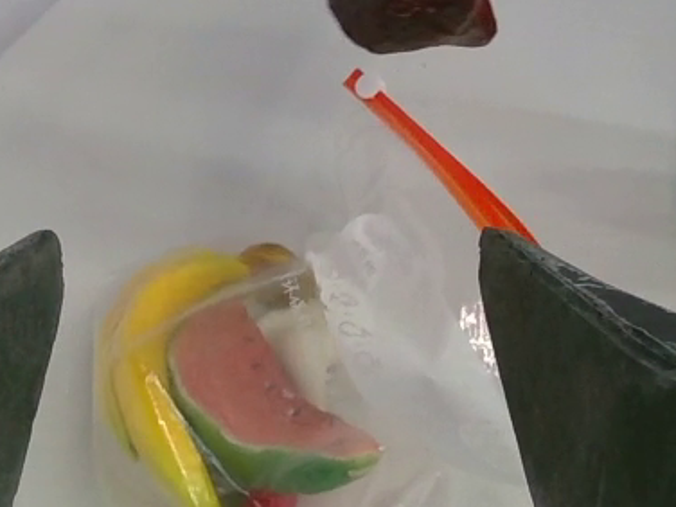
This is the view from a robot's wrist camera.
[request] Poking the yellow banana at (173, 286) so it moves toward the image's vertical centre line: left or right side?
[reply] Left.
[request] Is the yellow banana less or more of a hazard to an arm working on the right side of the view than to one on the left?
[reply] Less.
